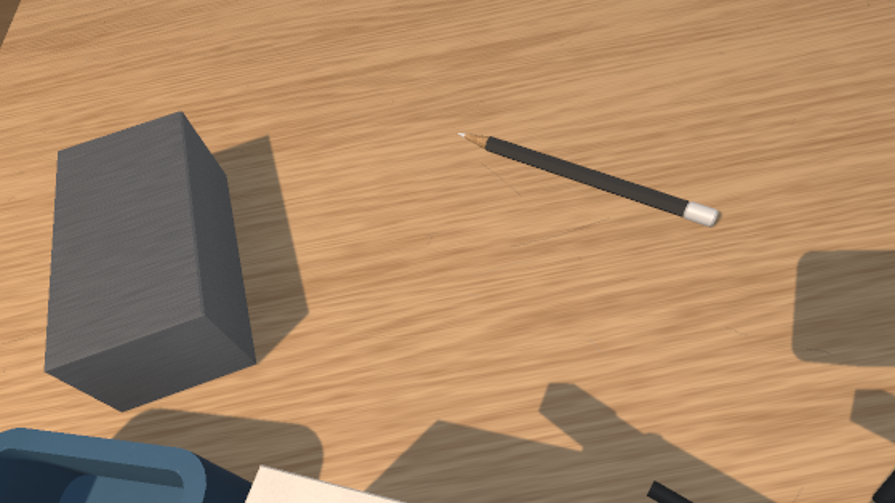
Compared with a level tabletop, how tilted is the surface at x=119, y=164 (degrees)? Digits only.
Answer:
0
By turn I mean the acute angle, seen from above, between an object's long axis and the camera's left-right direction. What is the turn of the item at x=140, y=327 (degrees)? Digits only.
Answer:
72
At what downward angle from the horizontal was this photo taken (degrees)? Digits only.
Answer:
55
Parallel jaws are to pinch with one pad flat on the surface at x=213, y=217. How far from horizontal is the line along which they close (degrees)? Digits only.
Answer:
0
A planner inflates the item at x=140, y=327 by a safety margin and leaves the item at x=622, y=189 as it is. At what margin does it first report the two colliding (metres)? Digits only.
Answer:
0.122
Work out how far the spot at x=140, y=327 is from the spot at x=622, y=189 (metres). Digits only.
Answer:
0.207
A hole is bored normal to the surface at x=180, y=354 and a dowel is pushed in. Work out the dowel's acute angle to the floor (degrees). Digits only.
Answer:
0
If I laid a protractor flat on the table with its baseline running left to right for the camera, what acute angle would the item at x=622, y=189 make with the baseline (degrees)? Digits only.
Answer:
31
